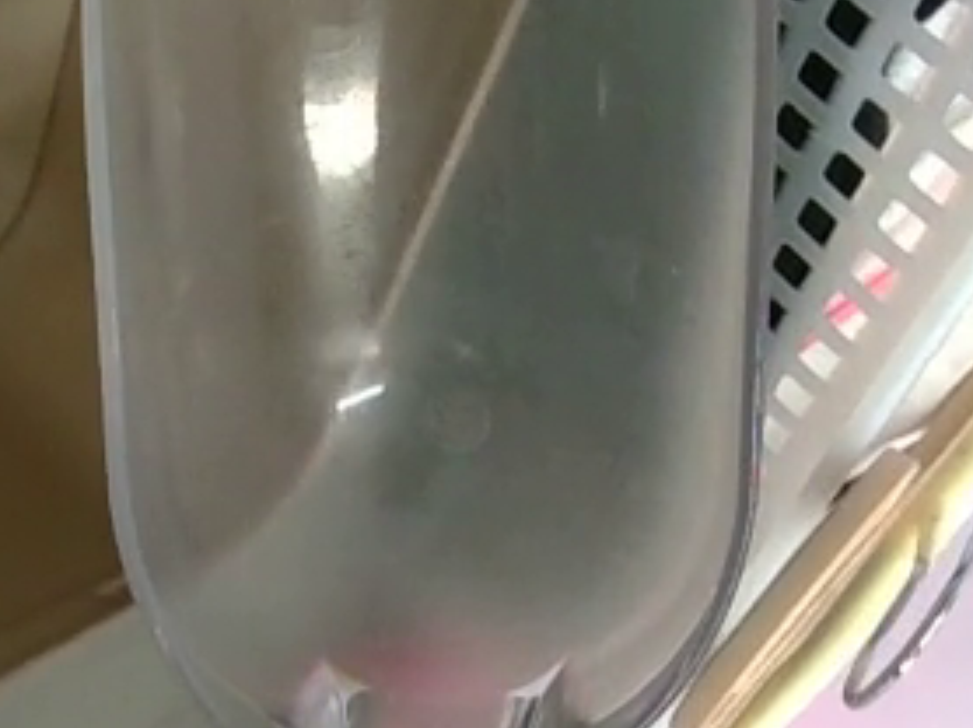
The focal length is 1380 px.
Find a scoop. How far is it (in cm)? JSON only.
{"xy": [428, 26], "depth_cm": 12.7}
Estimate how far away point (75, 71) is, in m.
0.18
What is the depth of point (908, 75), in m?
0.22
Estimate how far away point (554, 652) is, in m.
0.13
